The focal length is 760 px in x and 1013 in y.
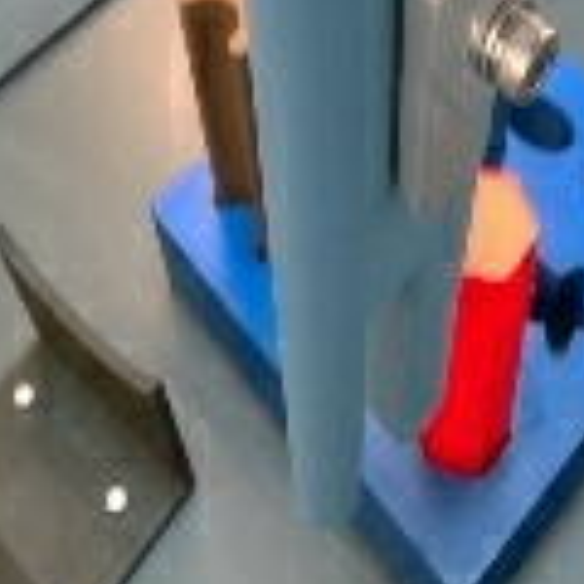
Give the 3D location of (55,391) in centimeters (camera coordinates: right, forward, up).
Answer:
(-12.7, 42.3, -4.0)

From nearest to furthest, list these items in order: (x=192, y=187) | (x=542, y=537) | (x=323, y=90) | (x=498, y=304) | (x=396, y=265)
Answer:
(x=323, y=90) < (x=396, y=265) < (x=498, y=304) < (x=542, y=537) < (x=192, y=187)

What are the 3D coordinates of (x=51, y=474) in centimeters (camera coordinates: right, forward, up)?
(-12.2, 40.0, -7.0)

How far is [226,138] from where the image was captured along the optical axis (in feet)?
1.260

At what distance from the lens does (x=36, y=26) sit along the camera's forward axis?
571 mm

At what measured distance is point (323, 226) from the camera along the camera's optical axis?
0.430 feet

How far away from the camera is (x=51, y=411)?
418 mm

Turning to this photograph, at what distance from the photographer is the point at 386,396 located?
7.99 inches

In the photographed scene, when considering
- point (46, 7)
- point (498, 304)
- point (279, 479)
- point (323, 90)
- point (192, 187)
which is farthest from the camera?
point (46, 7)

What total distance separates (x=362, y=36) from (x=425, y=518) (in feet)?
0.773

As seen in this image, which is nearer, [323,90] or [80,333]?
[323,90]

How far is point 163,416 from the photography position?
1.141ft

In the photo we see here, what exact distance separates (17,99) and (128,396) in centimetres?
26.4

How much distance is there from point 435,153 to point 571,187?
296 millimetres

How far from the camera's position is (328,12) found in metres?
0.104

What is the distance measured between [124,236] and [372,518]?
0.220 meters

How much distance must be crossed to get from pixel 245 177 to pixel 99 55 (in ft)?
0.725

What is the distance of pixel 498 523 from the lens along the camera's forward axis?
313 mm

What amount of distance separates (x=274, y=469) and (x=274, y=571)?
0.041 m

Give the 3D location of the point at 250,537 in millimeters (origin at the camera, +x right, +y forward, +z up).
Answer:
(-20, 378, -90)

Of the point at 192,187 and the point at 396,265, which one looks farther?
the point at 192,187

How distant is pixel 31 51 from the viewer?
0.570m

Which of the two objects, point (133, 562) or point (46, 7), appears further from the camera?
point (46, 7)
